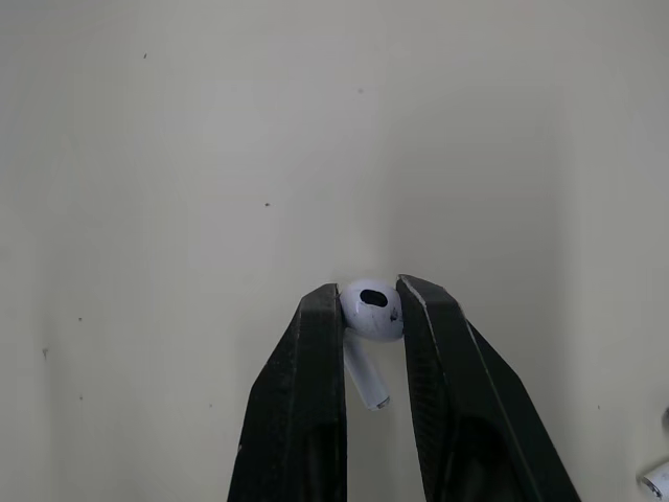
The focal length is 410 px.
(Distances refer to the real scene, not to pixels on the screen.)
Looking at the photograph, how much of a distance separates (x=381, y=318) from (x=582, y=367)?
6.6 centimetres

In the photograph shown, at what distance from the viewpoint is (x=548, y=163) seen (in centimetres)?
11.1

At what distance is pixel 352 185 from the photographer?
109mm

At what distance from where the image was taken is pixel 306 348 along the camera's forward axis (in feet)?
0.233

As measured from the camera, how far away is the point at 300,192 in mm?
109

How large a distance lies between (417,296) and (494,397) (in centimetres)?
2.5

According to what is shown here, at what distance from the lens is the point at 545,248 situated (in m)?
0.112

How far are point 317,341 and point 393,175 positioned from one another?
0.055 meters

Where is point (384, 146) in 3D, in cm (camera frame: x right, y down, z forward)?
(1.3, -2.8, 10.9)

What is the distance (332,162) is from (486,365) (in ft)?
0.214

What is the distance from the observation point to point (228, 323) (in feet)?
0.358

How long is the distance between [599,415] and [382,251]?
7.7 cm

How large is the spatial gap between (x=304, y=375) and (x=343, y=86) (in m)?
0.077

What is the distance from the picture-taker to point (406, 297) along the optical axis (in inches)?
3.49

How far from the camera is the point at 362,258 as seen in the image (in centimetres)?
11.0

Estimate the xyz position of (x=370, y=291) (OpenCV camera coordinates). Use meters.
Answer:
(0.008, 0.009, 0.092)

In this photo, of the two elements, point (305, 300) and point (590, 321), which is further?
point (590, 321)

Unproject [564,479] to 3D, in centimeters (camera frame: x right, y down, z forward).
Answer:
(3.1, 3.0, 5.4)

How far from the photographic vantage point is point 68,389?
0.369ft
